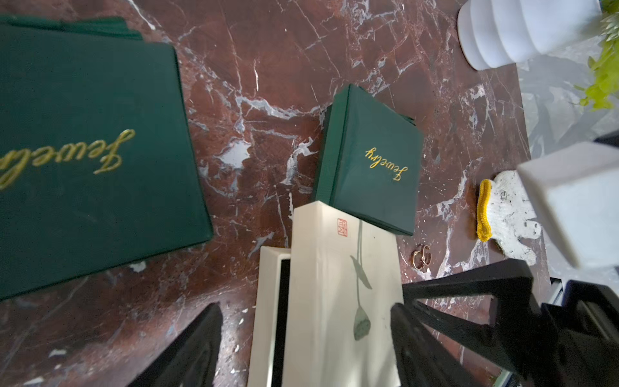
Find how much deeper pixel (293, 91) is than pixel (190, 79) in this image. A rough figure will do.
36 mm
Find how much deeper pixel (398, 23) is than pixel (129, 201) in this image. A rough figure will do.
154 mm
Find how much deeper pixel (492, 155) is than pixel (378, 200) in this image. A rough figure will do.
188 mm
Using depth, how far is pixel (190, 79) from pixel (293, 91)? A rough figure will do.
70 mm
Work out how far pixel (136, 96) is from the camera's viewpoint. A rough figure will do.
89 mm
